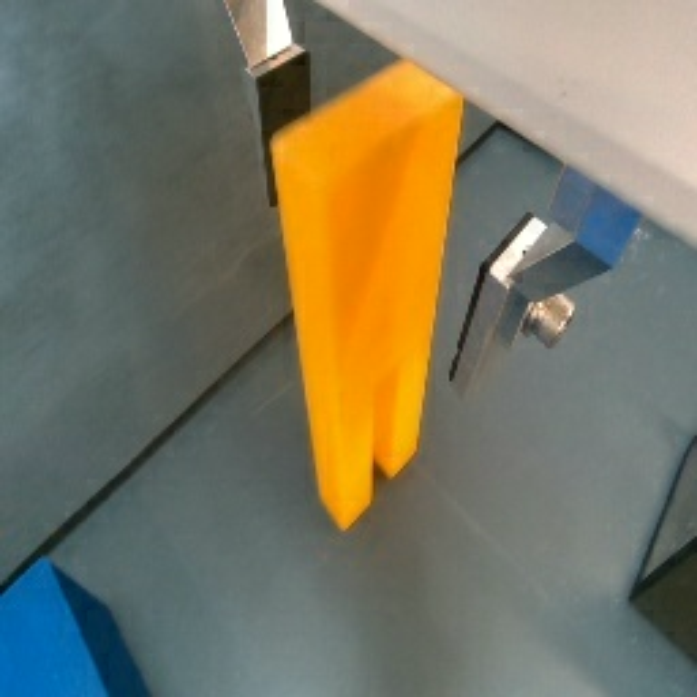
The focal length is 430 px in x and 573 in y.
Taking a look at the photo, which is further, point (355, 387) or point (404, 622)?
point (404, 622)

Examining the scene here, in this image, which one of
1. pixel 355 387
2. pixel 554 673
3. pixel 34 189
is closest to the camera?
pixel 355 387

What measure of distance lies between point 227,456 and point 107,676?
0.10 meters

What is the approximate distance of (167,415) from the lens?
0.24m

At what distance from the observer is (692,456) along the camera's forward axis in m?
0.21

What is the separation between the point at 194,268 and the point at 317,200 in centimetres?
16.6

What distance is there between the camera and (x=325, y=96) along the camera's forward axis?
11.40 inches

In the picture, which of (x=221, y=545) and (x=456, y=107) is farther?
(x=221, y=545)

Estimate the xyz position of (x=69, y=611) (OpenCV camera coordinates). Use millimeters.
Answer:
(-96, 69, 150)

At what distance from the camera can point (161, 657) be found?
187mm

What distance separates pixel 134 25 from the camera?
22.8 cm

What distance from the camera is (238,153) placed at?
10.14 inches

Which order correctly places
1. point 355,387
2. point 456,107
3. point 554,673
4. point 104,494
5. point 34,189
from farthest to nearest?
point 104,494, point 34,189, point 554,673, point 355,387, point 456,107

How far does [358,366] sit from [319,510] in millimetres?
94

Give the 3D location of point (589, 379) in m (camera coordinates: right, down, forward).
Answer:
(0.146, 0.012, 0.248)

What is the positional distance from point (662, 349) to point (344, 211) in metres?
0.25

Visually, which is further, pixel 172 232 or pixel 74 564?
pixel 172 232

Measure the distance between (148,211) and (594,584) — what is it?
0.26 meters

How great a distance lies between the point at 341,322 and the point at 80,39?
0.20m

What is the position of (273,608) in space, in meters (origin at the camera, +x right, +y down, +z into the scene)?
(-0.031, 0.089, 0.195)

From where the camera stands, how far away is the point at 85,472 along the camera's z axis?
216 millimetres

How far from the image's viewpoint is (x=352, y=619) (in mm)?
191

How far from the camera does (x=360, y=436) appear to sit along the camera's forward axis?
17.1cm
